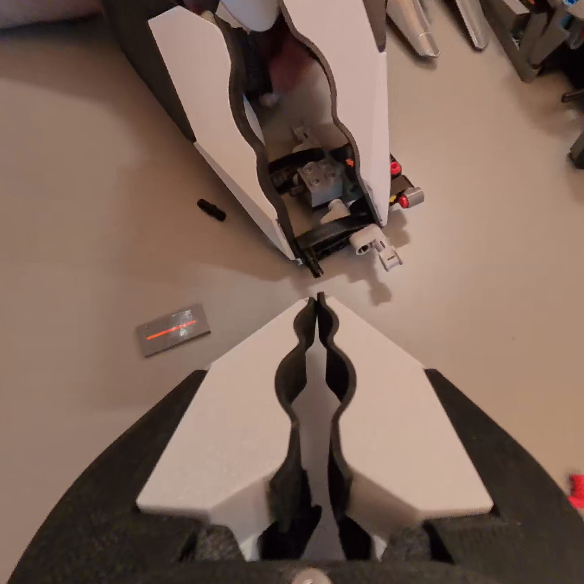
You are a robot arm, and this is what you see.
Depth to the point at <486, 268>, please. Answer: about 0.182 m
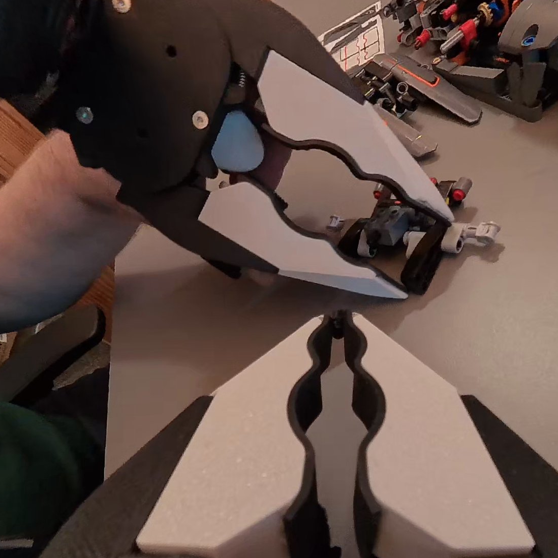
Depth to the point at <425, 360>, please. Answer: about 0.173 m
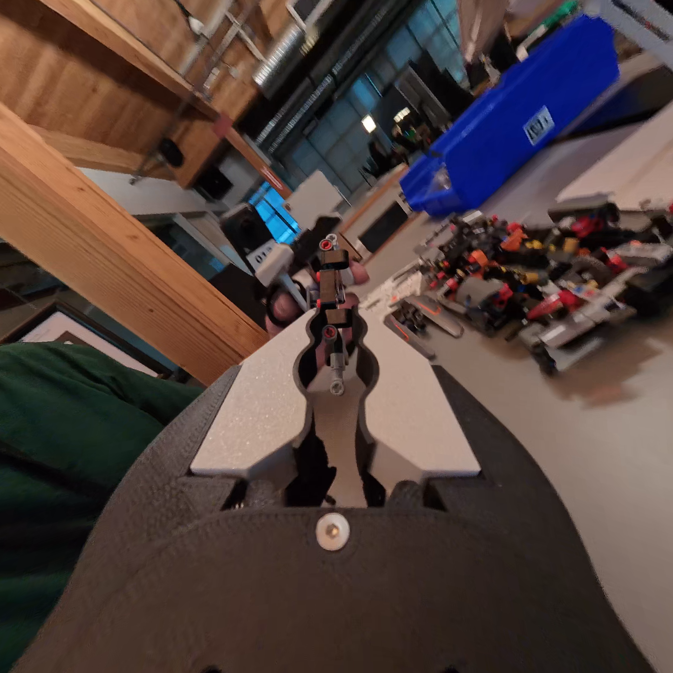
Depth to the point at <335, 524>, please. Answer: about 0.052 m
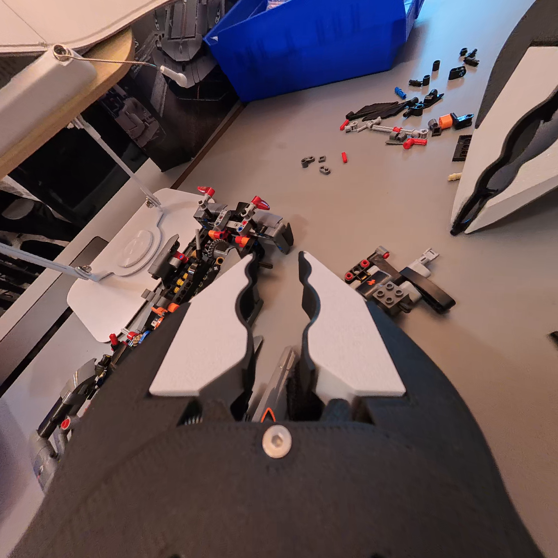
Depth to the point at <272, 48>, please. Answer: about 0.346 m
